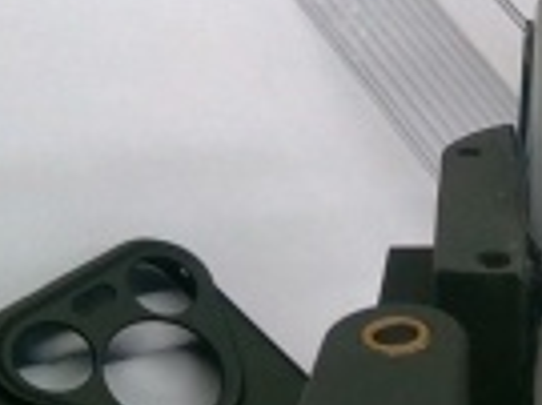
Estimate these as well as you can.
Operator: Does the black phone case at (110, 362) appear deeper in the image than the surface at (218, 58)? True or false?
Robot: false
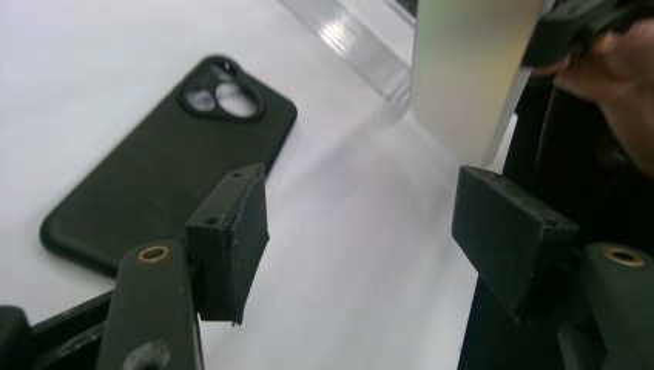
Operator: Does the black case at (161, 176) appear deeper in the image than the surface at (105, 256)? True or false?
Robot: true
